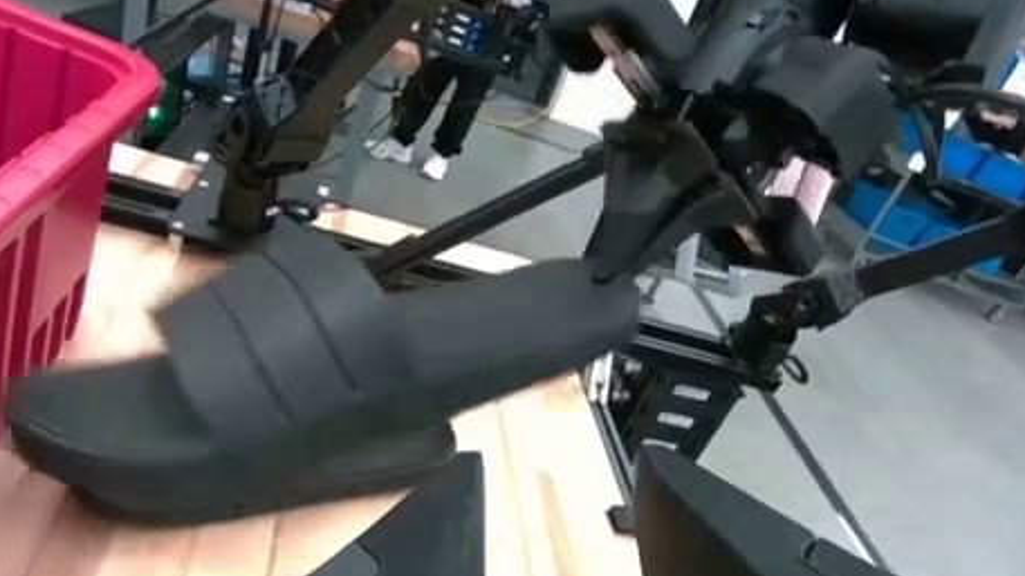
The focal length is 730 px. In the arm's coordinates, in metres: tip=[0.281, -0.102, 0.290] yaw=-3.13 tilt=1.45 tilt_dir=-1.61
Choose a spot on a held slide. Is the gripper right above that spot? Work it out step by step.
Held slide: at (270, 361)
Spot straight below the gripper: below the picture
Offset right in the picture ≈ -0.075 m
Offset up in the picture ≈ 0.200 m
Picture right, in the arm's axes = (cos(yaw), sin(yaw)) = (cos(-3.13), sin(-3.13)) = (-1.000, -0.012)
Picture up, in the arm's axes = (-sin(yaw), cos(yaw)) = (0.012, -1.000)
Move = offset right × picture right + offset up × picture up = -0.075 × (-1.000, -0.012) + 0.200 × (0.012, -1.000) = (0.077, -0.199) m
Goal = tip + move = (0.281, -0.102) + (0.077, -0.199) = (0.358, -0.301) m
Distance to move = √(0.077² + (-0.199)²) = 0.213 m
Lined up (within 0.02 m)? 0.213 ≥ 0.02, so no
